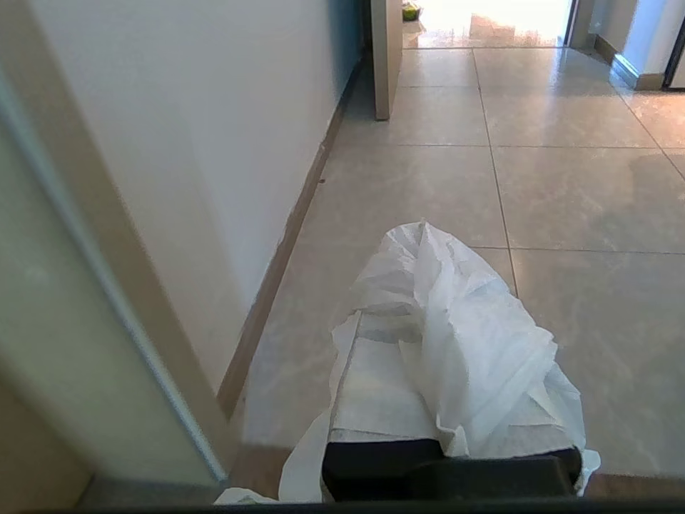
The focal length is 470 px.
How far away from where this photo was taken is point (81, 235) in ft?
1.599

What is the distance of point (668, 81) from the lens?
1940mm

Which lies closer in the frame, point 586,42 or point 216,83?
point 216,83

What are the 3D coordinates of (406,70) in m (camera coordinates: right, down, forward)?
(0.334, -0.969, 2.412)

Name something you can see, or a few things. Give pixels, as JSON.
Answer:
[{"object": "trash bag", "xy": [459, 343]}]

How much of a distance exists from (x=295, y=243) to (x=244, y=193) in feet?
1.196

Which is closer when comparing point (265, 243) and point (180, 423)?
point (180, 423)

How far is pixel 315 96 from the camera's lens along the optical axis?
61.74 inches

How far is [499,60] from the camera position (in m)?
2.438

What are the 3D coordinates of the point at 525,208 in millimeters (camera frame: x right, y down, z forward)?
(556, -146, 1381)

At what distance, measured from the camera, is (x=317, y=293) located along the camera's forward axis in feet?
3.856

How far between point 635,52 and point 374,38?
125.5 centimetres

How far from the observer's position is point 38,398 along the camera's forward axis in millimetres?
688

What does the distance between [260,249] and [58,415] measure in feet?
1.705

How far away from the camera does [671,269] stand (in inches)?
44.32

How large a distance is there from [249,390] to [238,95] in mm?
599

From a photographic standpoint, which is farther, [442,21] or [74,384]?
[442,21]

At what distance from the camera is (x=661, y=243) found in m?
1.205
